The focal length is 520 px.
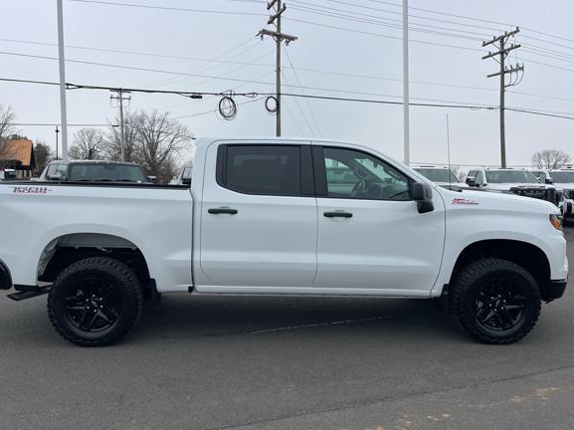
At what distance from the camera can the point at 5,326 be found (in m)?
5.52

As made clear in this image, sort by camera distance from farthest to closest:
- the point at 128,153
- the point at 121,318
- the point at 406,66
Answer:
1. the point at 128,153
2. the point at 406,66
3. the point at 121,318

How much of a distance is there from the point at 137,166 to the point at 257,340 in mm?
8975

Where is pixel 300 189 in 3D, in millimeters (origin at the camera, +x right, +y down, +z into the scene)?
(132, -242, 4977)

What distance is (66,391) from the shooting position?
3.95 metres

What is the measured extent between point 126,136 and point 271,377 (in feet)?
238

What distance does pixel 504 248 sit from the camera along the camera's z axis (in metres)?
5.44

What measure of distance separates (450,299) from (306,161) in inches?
76.7

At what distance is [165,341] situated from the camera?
16.8 feet

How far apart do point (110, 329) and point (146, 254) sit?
0.80 meters

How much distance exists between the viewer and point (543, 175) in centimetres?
1801

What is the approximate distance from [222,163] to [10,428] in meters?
2.76

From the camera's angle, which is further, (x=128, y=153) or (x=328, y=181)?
(x=128, y=153)

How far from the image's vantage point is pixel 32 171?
72826 mm

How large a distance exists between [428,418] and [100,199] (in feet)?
10.8

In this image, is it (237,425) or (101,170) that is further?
(101,170)

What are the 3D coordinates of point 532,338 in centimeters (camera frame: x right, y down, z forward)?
(250, 126, 540)

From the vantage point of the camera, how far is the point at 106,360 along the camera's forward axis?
459 centimetres

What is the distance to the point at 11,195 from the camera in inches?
187

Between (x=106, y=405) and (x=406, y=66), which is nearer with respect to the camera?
(x=106, y=405)

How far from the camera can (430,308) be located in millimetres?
6588

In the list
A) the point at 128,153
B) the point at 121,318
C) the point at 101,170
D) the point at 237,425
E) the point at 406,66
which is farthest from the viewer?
the point at 128,153

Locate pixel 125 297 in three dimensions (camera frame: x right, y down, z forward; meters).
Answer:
(-1.50, 0.76, 4.84)
